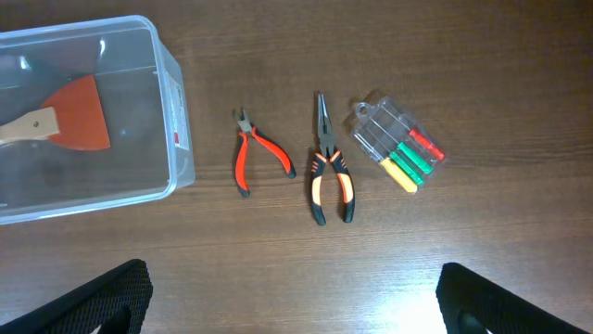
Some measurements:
- What's the real length of the screwdriver pack, longest dimension? Tell me briefly.
- Somewhere around 13.7cm.
- How wide should I open the fingers to get around the screwdriver pack? Tell me briefly.
- Close to 7.8cm.
